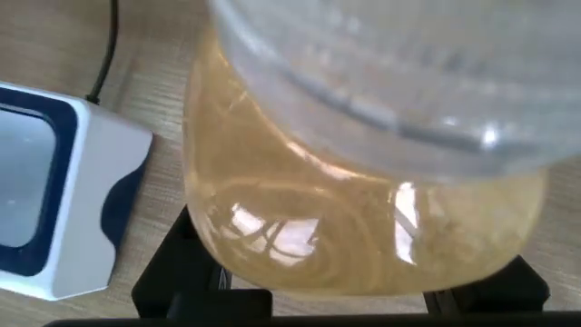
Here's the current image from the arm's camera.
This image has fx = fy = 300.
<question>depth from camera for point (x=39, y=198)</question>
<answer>6.0 in.</answer>
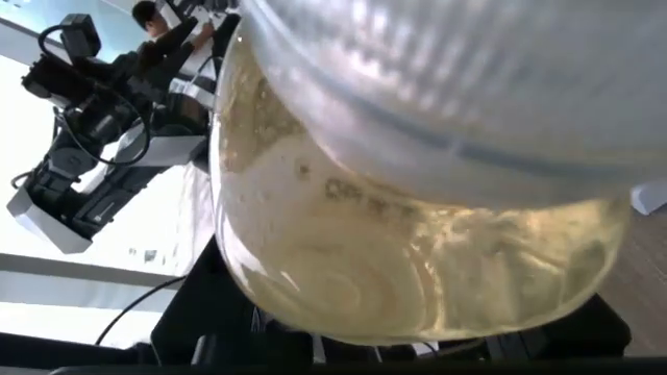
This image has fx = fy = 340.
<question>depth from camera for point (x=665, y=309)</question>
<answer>10.0 in.</answer>
